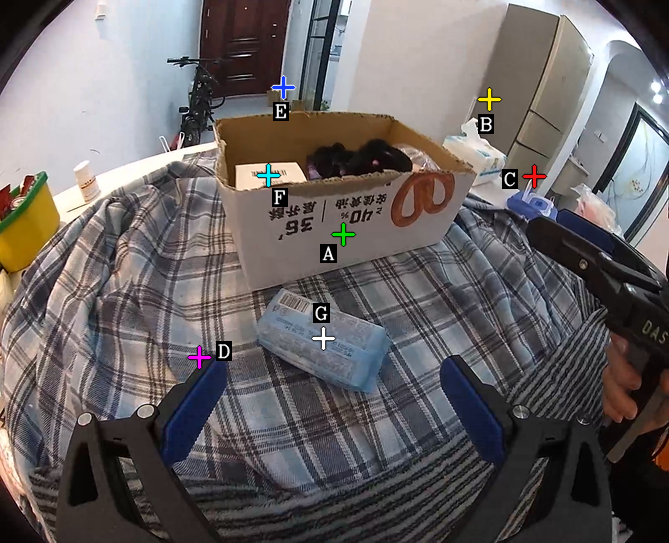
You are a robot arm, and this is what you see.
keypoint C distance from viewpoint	0.349 m
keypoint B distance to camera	1.180 m
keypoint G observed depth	0.149 m
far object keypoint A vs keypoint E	Keypoint E
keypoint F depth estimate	0.168 m
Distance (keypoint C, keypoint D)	0.573 m
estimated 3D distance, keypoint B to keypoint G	1.966 m
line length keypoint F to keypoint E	3.787 m
